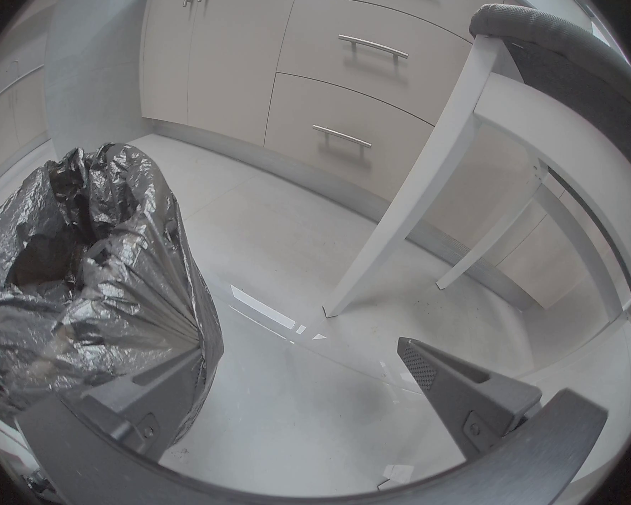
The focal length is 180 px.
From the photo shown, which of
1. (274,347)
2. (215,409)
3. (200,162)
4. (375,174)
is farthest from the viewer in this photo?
(200,162)

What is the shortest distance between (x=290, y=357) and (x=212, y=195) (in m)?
0.468

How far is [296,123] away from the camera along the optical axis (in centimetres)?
43.7

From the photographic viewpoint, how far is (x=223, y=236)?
392mm

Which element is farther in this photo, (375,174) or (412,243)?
(412,243)

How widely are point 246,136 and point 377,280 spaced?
578 millimetres

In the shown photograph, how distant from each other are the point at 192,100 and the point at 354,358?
0.910 meters

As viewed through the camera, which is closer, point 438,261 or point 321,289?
point 321,289

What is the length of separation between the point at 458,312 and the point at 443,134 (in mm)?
529

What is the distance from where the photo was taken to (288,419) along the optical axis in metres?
0.209

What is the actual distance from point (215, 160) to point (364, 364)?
79.5 cm

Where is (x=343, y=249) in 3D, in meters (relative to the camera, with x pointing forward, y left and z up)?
(0.480, -0.073, 0.009)

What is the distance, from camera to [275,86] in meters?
0.380

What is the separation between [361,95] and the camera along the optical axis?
1.121 ft

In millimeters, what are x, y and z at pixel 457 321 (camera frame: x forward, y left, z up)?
(426, -399, -193)

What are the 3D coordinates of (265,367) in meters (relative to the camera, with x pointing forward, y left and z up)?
(0.252, 0.075, -0.178)

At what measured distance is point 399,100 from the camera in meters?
0.320

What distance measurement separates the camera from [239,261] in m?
0.364

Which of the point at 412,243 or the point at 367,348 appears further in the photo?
the point at 412,243

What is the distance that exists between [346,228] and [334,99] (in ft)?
1.147

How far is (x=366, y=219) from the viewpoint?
612 mm

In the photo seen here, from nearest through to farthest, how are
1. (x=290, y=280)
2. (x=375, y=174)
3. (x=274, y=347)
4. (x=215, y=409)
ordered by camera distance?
1. (x=215, y=409)
2. (x=274, y=347)
3. (x=290, y=280)
4. (x=375, y=174)

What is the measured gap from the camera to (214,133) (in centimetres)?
59.1
